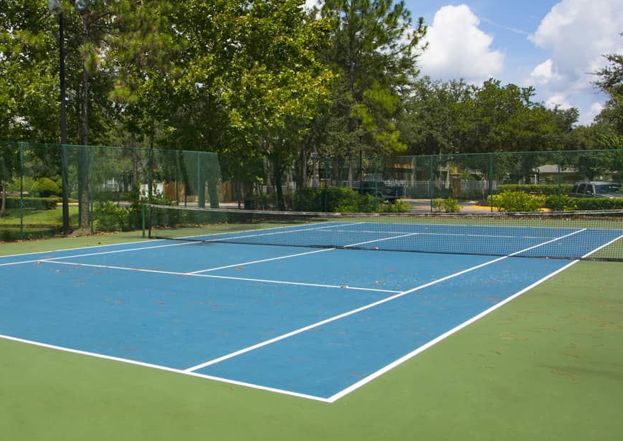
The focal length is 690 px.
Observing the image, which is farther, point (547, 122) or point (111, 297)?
point (547, 122)

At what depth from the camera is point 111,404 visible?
4.75 meters

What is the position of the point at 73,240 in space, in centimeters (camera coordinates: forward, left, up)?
(1790, 644, -56)

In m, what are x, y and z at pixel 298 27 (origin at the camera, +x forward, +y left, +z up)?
(26.37, 0.55, 7.41)

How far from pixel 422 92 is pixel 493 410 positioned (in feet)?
188

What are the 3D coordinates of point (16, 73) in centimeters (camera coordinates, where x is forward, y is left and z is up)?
(1885, 863, 433)

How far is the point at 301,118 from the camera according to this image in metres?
26.4

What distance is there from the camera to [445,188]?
31163 millimetres

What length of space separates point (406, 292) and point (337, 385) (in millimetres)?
4717

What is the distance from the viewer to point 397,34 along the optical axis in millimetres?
35073

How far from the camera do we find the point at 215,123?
25612 mm

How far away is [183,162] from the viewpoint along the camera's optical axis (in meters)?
23.4

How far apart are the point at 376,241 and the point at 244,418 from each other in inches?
545

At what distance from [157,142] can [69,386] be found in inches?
909

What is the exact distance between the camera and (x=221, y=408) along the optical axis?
188 inches

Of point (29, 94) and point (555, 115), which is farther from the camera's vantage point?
point (555, 115)

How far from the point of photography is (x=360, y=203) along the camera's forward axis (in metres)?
31.2

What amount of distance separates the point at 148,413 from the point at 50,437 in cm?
70

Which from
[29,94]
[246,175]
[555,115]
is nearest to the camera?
[29,94]

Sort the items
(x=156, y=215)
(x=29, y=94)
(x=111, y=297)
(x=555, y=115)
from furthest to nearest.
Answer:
(x=555, y=115) > (x=156, y=215) > (x=29, y=94) > (x=111, y=297)

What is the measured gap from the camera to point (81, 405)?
15.4 ft

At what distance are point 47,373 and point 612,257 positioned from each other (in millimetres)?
12439

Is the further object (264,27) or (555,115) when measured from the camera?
(555,115)
